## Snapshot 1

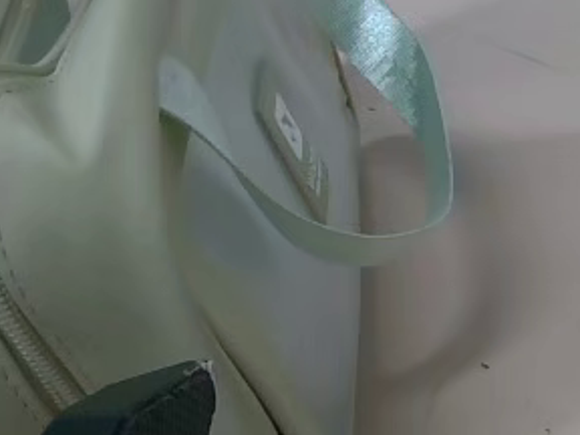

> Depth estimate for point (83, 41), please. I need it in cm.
15.7 centimetres
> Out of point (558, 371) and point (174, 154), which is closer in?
point (174, 154)
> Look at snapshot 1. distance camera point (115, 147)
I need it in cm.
13.8 centimetres
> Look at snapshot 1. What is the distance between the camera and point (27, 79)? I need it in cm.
15.0 centimetres
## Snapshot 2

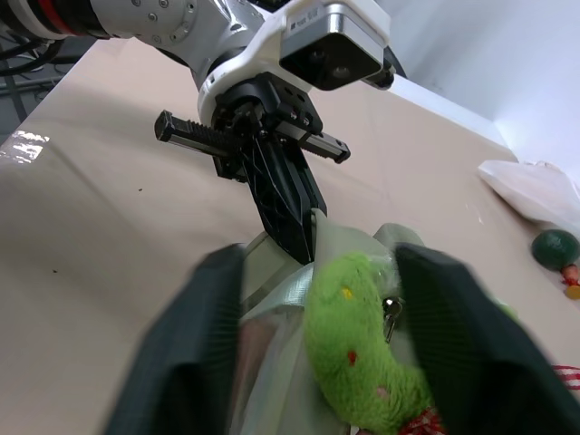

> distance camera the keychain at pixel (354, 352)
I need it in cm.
9.1 centimetres
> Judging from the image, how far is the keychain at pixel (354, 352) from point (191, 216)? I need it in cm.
23.9 centimetres
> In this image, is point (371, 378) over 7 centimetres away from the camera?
yes
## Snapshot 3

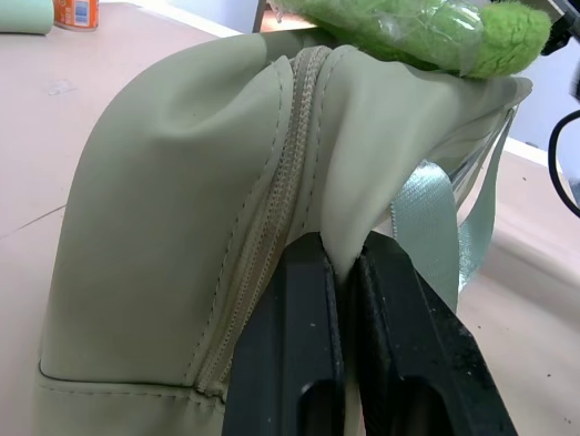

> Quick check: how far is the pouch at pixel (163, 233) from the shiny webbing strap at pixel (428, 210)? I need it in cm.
6.1 centimetres
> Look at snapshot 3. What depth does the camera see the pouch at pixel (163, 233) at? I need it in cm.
9.5 centimetres
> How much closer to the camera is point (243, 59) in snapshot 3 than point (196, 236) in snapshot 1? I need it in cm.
3.8 centimetres
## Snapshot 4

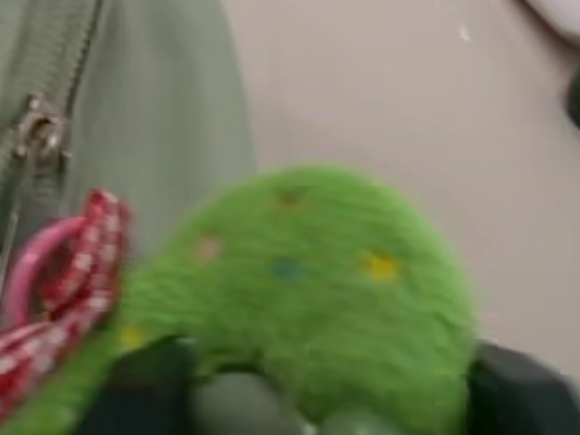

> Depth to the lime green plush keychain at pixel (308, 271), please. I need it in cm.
9.2 centimetres
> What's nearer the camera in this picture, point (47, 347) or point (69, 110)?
point (47, 347)
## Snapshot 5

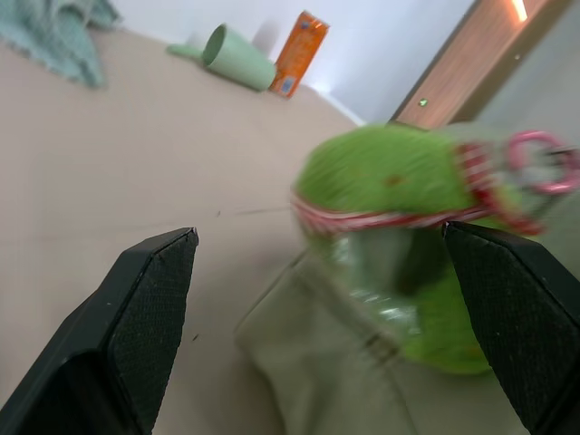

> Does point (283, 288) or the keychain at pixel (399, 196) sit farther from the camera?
point (283, 288)
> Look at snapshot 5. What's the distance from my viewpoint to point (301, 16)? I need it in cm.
61.6 centimetres
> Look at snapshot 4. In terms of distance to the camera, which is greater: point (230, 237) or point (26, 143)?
point (26, 143)
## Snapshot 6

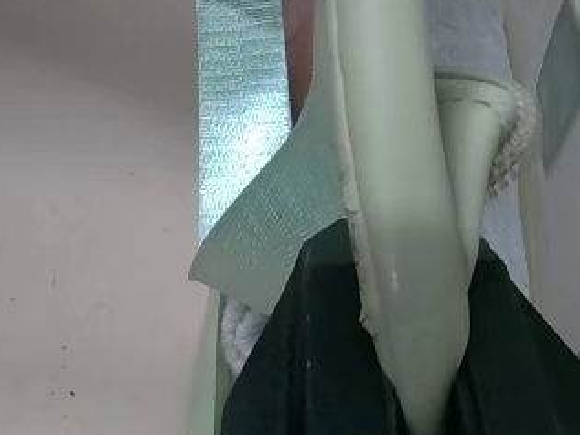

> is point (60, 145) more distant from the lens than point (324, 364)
yes
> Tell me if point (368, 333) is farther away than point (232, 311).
no
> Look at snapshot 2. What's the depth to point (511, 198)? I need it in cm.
56.6 centimetres
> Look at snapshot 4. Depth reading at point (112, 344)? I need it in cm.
10.0 centimetres
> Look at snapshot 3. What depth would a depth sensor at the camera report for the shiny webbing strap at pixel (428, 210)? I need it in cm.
10.4 centimetres
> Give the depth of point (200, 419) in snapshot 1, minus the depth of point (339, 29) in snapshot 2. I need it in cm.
-4.4 centimetres
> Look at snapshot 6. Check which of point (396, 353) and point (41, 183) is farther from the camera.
point (41, 183)
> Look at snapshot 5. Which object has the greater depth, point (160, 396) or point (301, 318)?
point (301, 318)
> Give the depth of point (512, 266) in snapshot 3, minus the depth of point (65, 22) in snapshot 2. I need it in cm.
14.7 centimetres
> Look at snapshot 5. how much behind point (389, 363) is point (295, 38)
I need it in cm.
48.3 centimetres
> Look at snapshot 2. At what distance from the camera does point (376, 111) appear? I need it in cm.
60.3 centimetres
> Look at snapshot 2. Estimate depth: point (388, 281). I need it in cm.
10.5 centimetres
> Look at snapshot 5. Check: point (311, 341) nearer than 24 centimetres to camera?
yes
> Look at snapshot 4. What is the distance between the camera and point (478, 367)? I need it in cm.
8.7 centimetres
